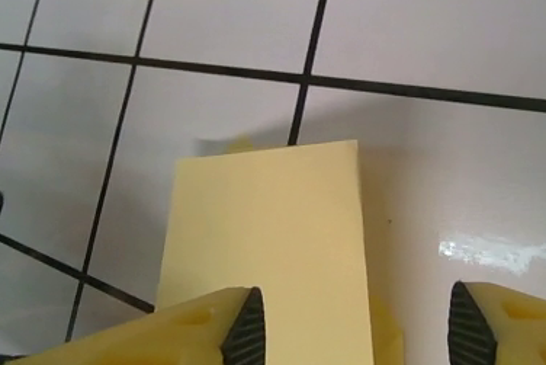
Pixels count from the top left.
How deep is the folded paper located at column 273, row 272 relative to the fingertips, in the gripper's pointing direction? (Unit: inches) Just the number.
2.8
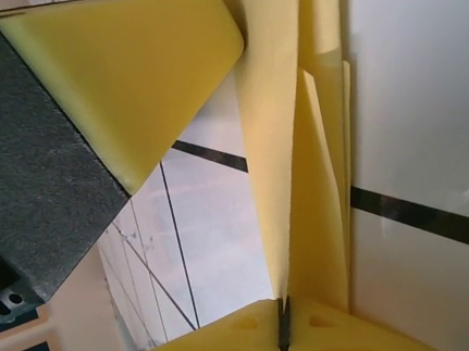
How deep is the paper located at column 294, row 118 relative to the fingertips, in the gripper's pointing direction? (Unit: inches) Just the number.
0.3
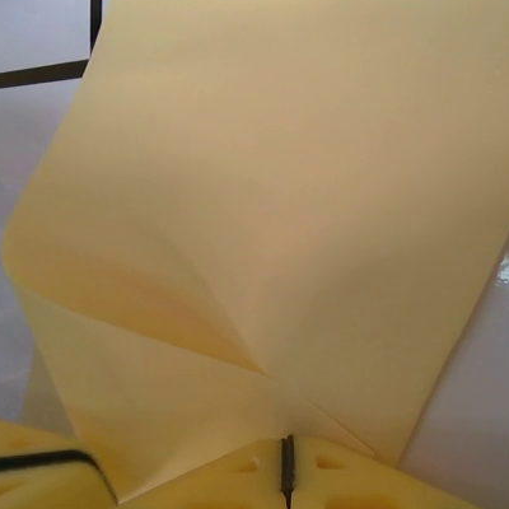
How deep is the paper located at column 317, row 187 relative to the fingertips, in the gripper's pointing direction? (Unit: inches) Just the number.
0.7
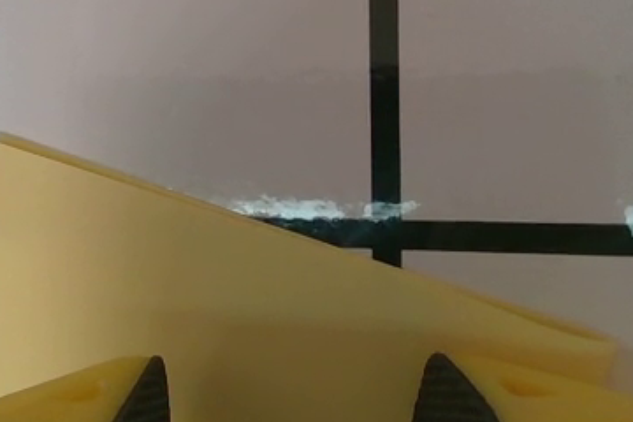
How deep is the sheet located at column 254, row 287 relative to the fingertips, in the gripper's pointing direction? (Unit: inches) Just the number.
0.4
